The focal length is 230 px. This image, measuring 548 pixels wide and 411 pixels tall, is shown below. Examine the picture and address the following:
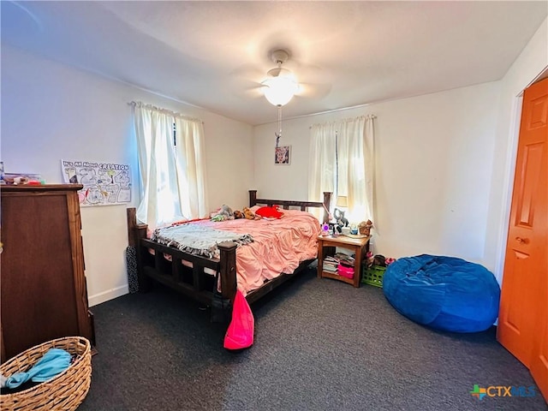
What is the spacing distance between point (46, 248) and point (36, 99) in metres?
1.45

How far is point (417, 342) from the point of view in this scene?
1.93 meters

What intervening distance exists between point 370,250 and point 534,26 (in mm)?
2693

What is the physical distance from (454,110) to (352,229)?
1891mm

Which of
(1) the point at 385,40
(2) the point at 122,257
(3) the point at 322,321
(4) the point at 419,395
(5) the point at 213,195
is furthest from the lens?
(5) the point at 213,195

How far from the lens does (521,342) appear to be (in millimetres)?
1725

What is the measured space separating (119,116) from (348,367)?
3248 mm

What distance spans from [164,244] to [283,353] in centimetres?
157

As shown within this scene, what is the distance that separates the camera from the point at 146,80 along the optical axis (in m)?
2.54

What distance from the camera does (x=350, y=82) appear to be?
2.60 metres

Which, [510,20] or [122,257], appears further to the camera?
[122,257]

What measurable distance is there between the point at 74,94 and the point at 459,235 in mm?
4501

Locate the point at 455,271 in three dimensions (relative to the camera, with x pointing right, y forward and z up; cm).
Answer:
(184, 236, -67)

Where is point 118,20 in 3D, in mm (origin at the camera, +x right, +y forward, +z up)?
(-1074, 1604, 1275)

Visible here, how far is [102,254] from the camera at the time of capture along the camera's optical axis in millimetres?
2531

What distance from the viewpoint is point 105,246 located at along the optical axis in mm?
2557

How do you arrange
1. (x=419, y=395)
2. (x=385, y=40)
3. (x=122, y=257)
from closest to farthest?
(x=419, y=395) → (x=385, y=40) → (x=122, y=257)

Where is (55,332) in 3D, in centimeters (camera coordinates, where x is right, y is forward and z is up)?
(-154, 163, -89)

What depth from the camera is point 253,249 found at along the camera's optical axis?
2246mm

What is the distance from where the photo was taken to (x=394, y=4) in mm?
1439

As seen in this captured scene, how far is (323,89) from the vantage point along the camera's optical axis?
9.16ft

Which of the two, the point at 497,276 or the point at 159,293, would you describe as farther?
the point at 159,293
